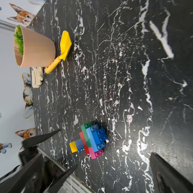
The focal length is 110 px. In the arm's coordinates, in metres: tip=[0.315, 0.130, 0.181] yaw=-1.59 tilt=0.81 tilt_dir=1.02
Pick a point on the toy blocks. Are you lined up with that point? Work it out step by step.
Toy blocks: pixel (90, 140)
Going straight down, the gripper lands at: (154, 119)
Error right in the picture ≈ -0.152 m
Error up in the picture ≈ -0.080 m
Picture right, in the arm's axes = (cos(yaw), sin(yaw)) = (cos(-1.59), sin(-1.59)) = (-0.019, -1.000)
Picture up, in the arm's axes = (-sin(yaw), cos(yaw)) = (1.000, -0.019)
Move = error right × picture right + error up × picture up = -0.152 × (-0.019, -1.000) + (-0.080) × (1.000, -0.019) = (-0.077, 0.154) m
Target = tip + move = (0.315, 0.130) + (-0.077, 0.154) = (0.238, 0.284) m
Distance to move = √((-0.077)² + 0.154²) = 0.172 m
Lined up (within 0.02 m)? 0.172 ≥ 0.02, so no
